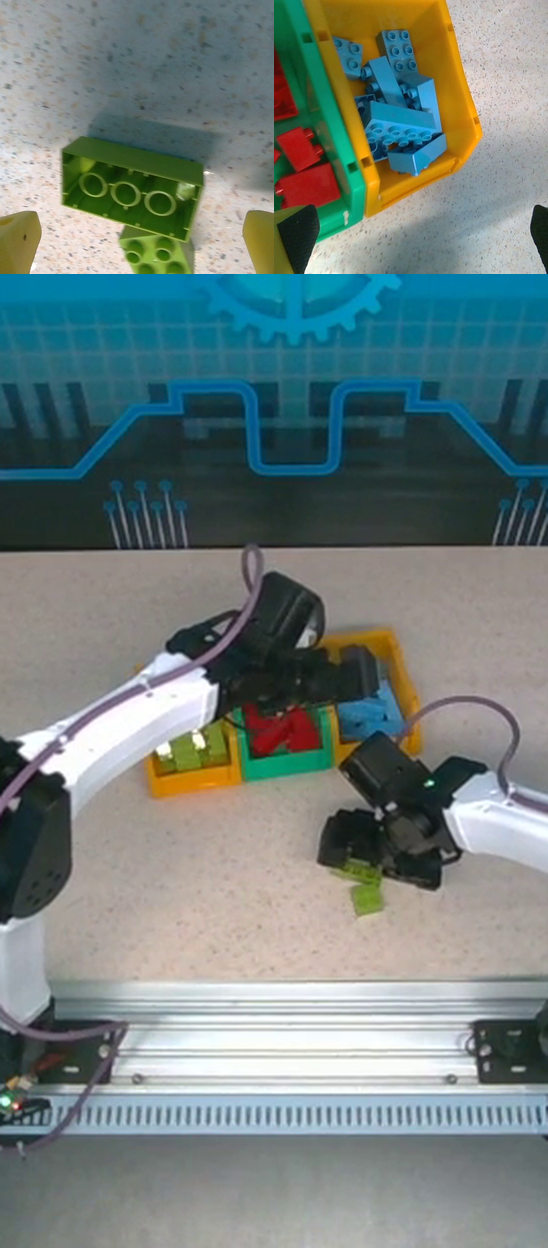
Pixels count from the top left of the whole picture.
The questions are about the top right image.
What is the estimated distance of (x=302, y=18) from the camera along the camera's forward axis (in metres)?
0.144

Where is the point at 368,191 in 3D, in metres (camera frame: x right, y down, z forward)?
(-0.031, 0.040, 0.162)

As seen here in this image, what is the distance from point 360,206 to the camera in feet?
0.575

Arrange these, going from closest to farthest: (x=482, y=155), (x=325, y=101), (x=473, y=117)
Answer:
(x=325, y=101), (x=473, y=117), (x=482, y=155)

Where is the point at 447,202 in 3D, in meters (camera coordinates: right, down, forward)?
(0.047, 0.085, 0.285)

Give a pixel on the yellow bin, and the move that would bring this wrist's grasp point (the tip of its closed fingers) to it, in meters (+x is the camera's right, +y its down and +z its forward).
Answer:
(462, 97), offset (0.043, -0.071, 0.114)

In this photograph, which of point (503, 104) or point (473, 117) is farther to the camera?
point (503, 104)

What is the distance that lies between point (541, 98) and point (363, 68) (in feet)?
1.077

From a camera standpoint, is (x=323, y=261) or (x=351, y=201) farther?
(x=323, y=261)

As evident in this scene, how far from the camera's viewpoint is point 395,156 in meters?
0.211

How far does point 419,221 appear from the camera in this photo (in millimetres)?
265

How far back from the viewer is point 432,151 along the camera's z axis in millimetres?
224

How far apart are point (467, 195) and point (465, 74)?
0.167 metres

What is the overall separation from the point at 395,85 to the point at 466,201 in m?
0.185

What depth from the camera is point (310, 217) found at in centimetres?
9.1

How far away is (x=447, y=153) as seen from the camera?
0.808 ft

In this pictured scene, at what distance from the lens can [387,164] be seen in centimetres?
23.4
